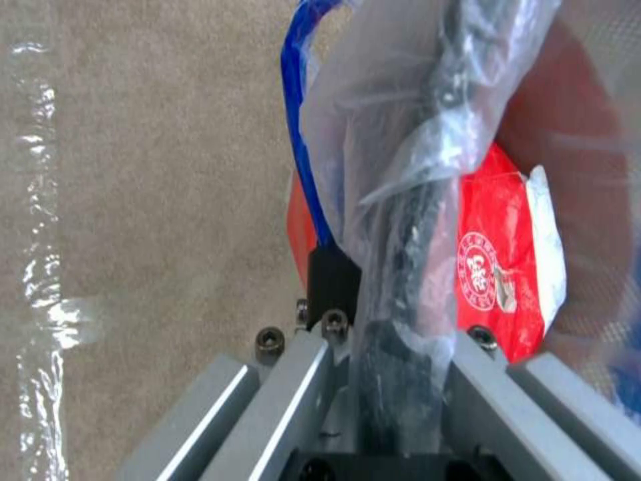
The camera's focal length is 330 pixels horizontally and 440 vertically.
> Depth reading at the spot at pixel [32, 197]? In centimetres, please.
approximately 38.6 cm
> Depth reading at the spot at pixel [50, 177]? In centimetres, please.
approximately 39.4 cm
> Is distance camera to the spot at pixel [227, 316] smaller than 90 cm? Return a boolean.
true
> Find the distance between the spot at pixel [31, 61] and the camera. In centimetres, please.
approximately 40.4 cm
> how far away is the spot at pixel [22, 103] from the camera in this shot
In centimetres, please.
approximately 39.6 cm
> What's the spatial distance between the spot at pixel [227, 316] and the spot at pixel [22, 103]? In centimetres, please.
approximately 31.7 cm
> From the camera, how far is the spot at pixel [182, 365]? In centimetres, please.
approximately 40.9 cm
